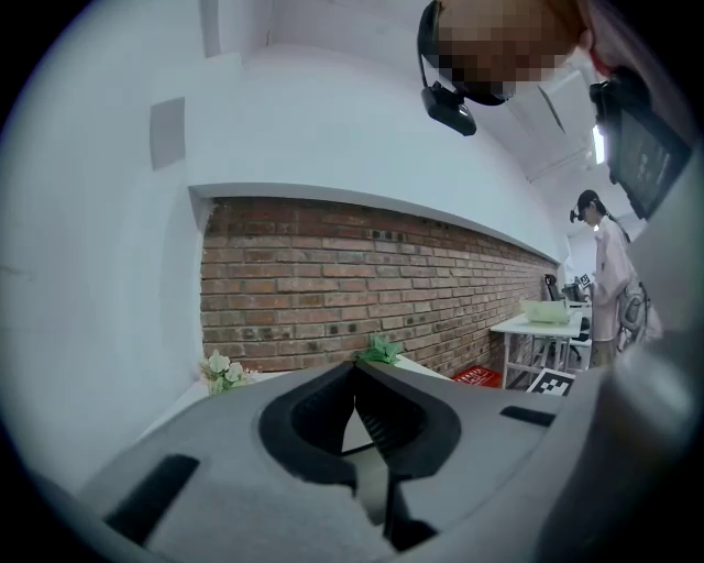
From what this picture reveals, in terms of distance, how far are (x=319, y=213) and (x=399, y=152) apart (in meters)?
0.505

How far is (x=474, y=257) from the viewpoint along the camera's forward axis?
1010 millimetres

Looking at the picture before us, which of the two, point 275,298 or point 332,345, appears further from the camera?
point 332,345

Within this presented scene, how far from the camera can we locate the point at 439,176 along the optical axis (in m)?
0.754

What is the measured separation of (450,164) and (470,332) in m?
1.072

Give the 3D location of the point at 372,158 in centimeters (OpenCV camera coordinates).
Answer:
(8.4, -52.4, 61.5)

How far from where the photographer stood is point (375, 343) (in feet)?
2.025

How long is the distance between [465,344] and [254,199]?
1.373m

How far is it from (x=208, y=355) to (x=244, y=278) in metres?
0.327

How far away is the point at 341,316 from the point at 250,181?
59.5cm

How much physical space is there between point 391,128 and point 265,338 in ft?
3.799

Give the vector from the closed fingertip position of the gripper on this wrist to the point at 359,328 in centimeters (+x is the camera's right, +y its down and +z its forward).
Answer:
(1.8, 14.6, 56.3)

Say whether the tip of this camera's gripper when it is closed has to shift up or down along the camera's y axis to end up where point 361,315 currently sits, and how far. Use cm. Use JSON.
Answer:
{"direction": "down", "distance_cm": 9.2}

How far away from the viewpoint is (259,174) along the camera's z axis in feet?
1.518

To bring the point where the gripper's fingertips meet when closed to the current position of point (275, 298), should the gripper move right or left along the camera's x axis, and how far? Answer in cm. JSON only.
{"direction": "left", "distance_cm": 29.5}

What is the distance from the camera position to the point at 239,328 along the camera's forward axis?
1.718ft

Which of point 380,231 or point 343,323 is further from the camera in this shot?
point 380,231

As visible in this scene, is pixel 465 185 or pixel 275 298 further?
pixel 465 185

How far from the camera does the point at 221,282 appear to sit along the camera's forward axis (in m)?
0.521

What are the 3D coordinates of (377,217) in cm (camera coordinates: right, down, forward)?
(12.2, -31.1, 77.5)

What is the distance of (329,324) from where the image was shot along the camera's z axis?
0.634 m

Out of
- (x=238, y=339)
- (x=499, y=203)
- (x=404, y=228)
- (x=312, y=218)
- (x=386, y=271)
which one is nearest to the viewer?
(x=238, y=339)

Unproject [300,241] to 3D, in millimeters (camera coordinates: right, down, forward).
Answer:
(-209, -158, 640)

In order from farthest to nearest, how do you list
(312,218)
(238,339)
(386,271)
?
(386,271) → (312,218) → (238,339)

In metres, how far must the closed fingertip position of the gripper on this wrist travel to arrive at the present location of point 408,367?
0.556

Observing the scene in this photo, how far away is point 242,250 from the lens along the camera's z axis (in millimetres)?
560

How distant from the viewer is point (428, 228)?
88.2 cm
